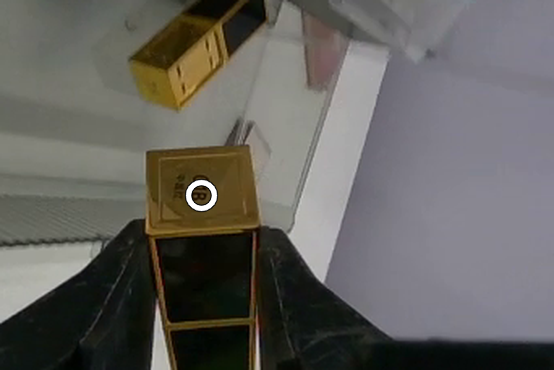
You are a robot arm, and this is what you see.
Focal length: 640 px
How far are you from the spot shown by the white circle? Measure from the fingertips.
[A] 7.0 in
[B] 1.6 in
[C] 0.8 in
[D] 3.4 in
[C]
